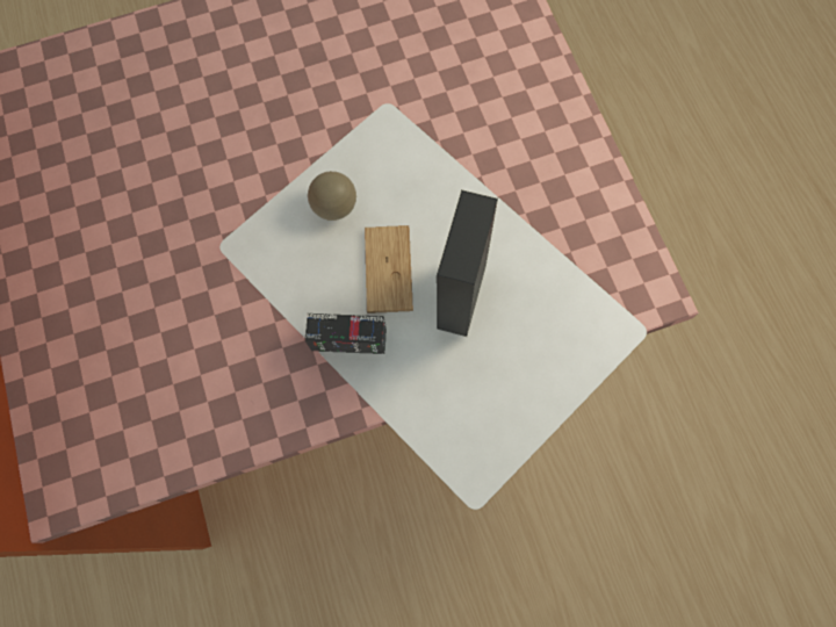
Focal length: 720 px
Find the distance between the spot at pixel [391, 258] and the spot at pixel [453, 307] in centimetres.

approx. 16.6cm

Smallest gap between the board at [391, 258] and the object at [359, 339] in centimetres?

approx. 1.9cm

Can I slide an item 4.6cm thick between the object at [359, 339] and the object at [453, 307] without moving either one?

yep

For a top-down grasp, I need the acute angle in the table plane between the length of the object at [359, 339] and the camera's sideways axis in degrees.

approx. 3 deg

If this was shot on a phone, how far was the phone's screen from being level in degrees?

approx. 18 deg

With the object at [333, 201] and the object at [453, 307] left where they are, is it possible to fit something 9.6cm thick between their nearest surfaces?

yep

